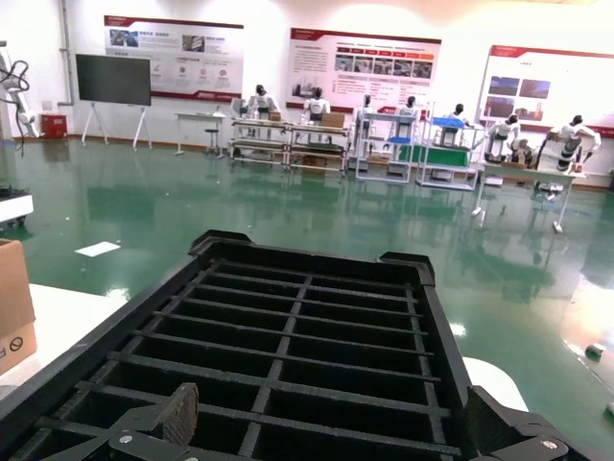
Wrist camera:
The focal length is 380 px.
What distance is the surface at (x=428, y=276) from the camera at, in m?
That's 0.526 m.
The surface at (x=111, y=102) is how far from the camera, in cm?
The depth is 620.8 cm.
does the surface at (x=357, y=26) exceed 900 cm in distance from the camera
No
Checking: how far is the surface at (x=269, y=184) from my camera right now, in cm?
Roughly 506.4 cm.
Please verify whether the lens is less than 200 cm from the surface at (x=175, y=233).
No
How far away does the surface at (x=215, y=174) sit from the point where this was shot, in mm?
I'd estimate 5326 mm.
